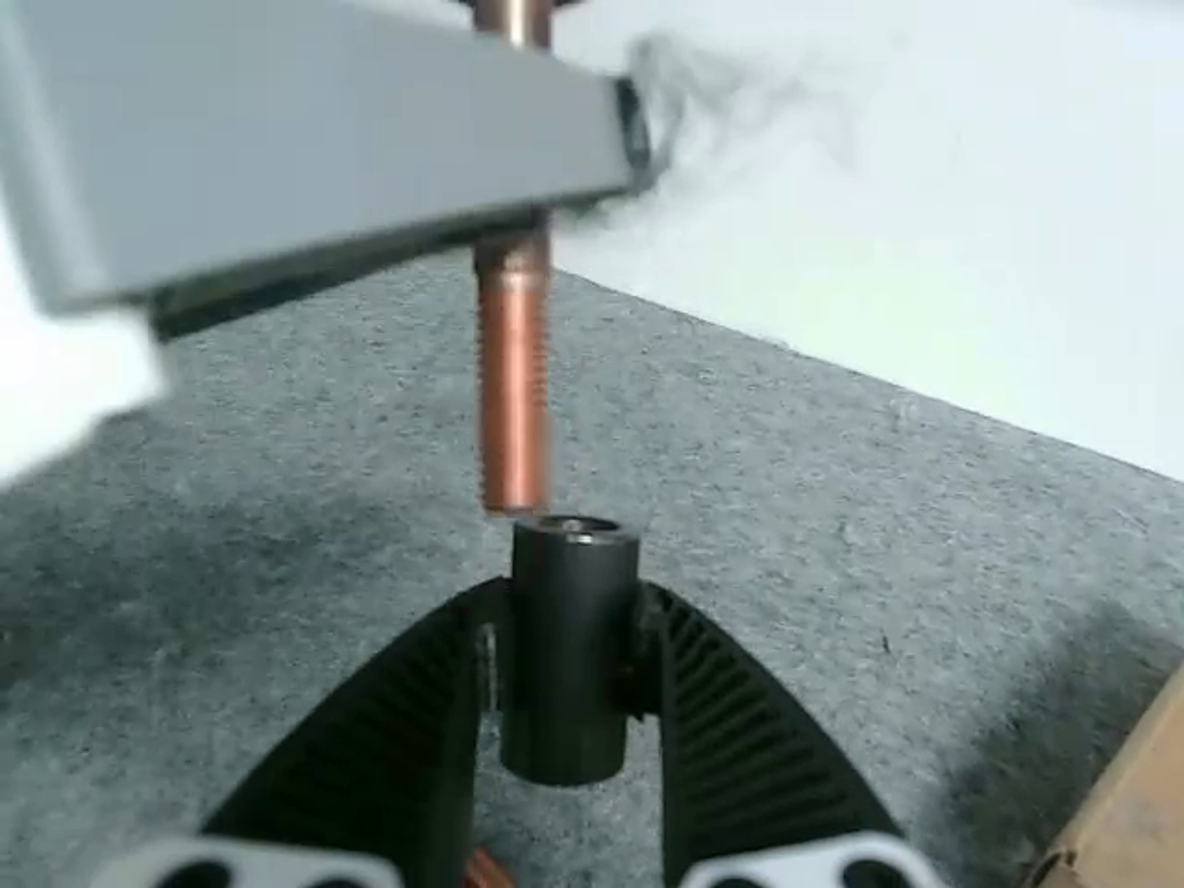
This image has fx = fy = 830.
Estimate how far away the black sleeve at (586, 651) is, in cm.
12.6
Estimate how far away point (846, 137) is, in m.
0.430
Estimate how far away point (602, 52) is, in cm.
47.8
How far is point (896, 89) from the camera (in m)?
0.410
